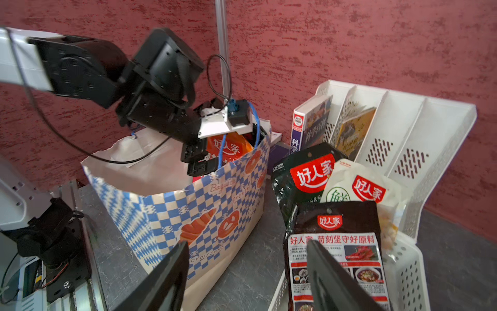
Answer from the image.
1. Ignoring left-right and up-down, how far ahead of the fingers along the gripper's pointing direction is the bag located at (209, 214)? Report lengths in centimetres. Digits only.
13.3
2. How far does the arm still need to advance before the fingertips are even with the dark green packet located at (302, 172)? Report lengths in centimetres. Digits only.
22.8
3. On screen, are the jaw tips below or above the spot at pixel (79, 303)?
above
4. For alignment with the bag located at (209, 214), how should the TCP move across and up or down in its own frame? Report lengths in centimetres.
5.5 to the left, 10.7 down
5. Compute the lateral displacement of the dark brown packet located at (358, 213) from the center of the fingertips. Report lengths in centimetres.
20.6 to the right
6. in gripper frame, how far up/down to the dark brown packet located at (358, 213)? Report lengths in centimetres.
15.0 down
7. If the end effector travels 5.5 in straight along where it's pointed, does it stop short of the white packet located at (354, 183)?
yes
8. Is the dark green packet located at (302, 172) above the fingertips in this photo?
yes
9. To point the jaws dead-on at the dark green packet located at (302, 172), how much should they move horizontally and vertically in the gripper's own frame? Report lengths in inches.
4.3 to the right, 3.8 down
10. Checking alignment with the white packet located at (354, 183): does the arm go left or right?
right
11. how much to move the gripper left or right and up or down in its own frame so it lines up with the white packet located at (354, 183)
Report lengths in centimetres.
22.1 to the right, 12.4 down
